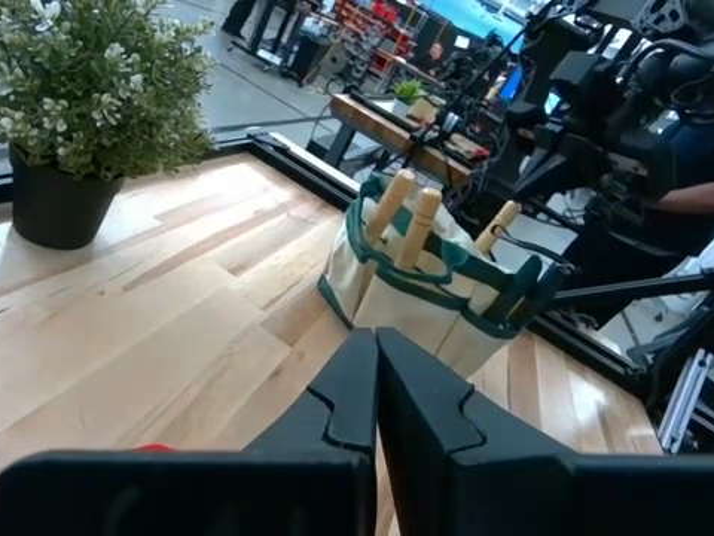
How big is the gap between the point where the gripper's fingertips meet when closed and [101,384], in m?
0.268

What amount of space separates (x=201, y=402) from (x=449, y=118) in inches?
71.80

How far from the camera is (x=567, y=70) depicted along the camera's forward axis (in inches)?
18.55

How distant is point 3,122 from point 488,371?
1.735ft

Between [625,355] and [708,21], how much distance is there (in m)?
0.533

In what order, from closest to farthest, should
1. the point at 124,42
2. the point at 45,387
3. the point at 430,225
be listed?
the point at 45,387 → the point at 124,42 → the point at 430,225

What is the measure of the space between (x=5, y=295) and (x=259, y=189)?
1.354ft

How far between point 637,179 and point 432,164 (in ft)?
4.625

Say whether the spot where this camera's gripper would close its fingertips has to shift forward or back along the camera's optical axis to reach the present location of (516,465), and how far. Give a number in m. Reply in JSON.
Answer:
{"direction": "back", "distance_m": 0.067}

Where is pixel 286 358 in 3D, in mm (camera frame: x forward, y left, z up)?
(424, 63, -80)

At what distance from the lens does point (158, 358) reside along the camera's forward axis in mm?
351

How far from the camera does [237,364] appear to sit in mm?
388

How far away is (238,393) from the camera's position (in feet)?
1.186

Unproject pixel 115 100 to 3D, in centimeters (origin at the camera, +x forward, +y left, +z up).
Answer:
(28.9, 15.0, 10.4)

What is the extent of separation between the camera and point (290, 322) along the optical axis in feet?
1.547

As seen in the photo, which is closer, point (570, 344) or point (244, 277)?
point (244, 277)

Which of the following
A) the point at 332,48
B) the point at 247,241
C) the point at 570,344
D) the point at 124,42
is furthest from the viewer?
the point at 332,48

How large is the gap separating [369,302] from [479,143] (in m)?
1.630

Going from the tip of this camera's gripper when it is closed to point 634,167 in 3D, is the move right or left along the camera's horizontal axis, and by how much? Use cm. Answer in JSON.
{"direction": "right", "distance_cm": 24.9}

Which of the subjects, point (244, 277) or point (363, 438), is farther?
point (244, 277)

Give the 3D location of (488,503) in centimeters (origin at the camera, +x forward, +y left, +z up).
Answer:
(4.8, -1.3, -2.3)

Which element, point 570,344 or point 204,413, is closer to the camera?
point 204,413

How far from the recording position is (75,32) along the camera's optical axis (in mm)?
293

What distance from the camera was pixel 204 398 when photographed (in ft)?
1.123

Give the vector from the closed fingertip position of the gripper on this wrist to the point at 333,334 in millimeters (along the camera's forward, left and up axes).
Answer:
(382, 27, -48)

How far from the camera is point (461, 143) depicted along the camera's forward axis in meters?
1.915

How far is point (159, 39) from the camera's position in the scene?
0.321 m
